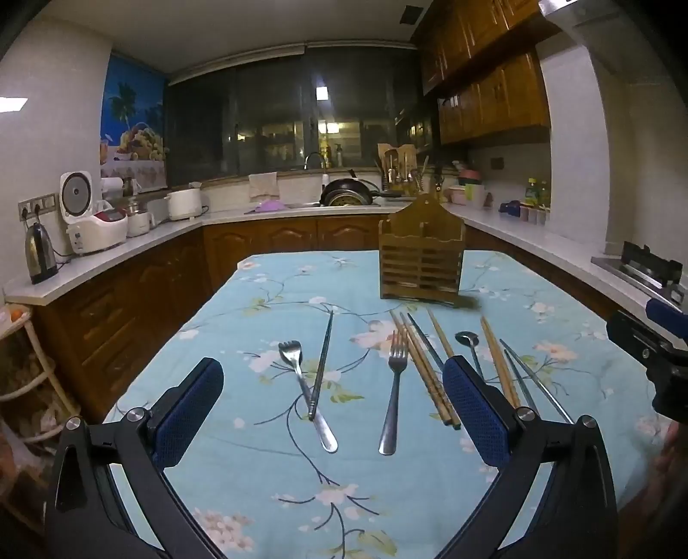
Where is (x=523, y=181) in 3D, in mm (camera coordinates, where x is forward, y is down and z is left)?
(1207, -612, -1163)

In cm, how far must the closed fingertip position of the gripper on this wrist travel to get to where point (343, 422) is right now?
13.3

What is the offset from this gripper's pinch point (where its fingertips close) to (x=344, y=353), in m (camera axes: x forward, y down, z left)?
(0.195, 0.055, -0.017)

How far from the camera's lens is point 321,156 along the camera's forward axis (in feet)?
5.896

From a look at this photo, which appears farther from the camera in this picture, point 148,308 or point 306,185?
point 306,185

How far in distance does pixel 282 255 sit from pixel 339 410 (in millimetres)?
585

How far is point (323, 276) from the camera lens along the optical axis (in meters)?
0.587

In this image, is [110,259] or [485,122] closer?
[110,259]

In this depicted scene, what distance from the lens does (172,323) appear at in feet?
3.764

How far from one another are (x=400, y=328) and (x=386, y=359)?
7.6 centimetres

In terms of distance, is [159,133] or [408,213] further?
[159,133]

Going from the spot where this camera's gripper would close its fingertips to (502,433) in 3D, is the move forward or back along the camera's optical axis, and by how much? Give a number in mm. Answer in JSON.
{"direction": "back", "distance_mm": 74}

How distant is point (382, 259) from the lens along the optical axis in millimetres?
450

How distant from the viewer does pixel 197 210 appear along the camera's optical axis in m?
1.682

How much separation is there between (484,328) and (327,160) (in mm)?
1770

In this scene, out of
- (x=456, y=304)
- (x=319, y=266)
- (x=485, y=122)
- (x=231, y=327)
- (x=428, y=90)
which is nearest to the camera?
(x=231, y=327)

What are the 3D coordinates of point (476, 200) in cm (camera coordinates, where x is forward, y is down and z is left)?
(137.5, -49.2, -87.1)

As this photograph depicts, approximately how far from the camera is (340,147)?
1.882 metres

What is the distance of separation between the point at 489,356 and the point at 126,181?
81.48 inches

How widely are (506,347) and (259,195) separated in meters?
1.937

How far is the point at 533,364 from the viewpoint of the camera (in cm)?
25.4

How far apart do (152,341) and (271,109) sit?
75.74 inches

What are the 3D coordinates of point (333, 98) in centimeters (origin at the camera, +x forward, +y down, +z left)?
(178.9, -149.6, -1.6)

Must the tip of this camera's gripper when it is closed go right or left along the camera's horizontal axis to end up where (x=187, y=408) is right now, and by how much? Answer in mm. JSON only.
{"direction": "left", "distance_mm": 49}

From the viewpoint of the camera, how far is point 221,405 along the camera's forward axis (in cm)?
23.7

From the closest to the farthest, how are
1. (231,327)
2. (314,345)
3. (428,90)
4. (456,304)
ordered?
(314,345) → (231,327) → (456,304) → (428,90)

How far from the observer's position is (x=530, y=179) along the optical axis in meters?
1.070
